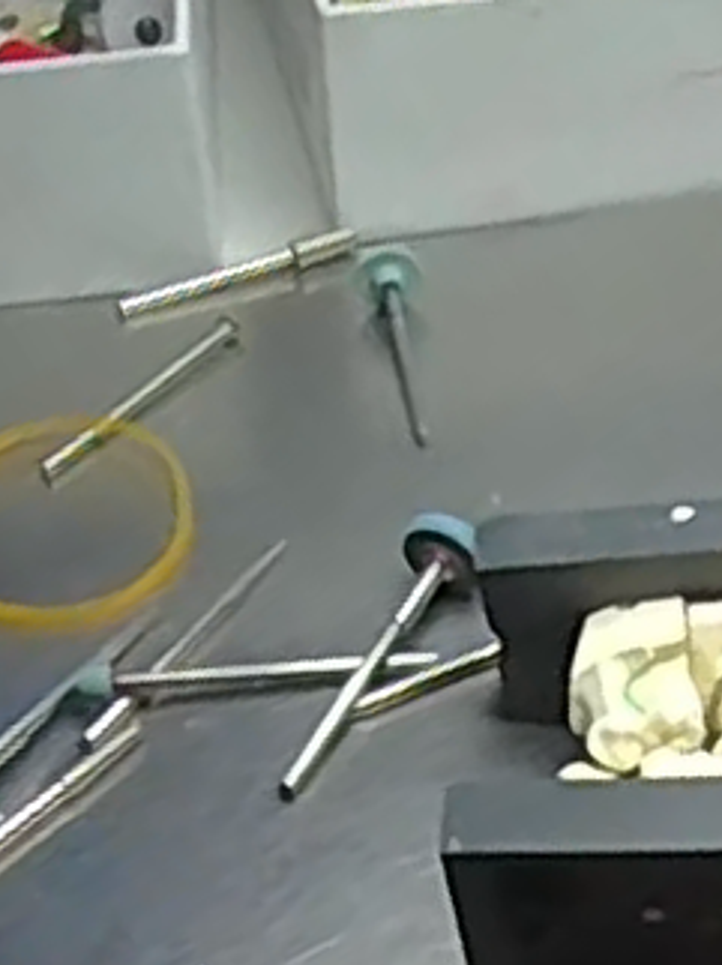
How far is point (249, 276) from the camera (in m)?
0.298
